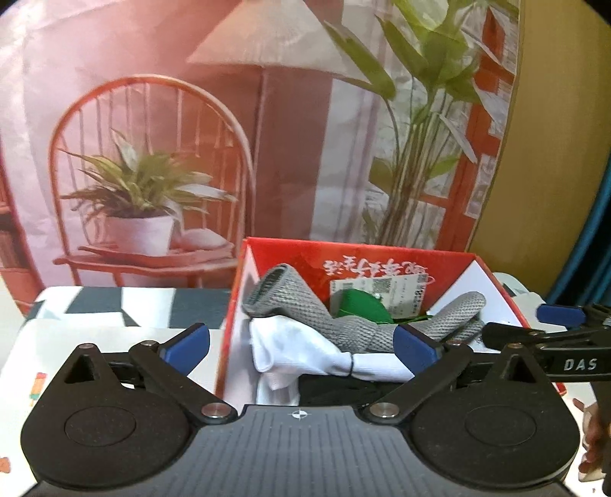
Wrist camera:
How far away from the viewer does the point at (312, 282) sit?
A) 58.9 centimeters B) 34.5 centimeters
B) 34.5 centimeters
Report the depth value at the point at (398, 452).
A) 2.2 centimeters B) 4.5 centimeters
B) 4.5 centimeters
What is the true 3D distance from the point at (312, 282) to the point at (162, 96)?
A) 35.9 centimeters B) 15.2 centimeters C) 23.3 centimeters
A) 35.9 centimeters
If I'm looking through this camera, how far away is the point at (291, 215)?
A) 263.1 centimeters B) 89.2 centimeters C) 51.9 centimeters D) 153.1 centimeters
C) 51.9 centimeters
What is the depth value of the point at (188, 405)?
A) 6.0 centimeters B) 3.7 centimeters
A) 6.0 centimeters
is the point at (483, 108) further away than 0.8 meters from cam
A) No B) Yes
A) No
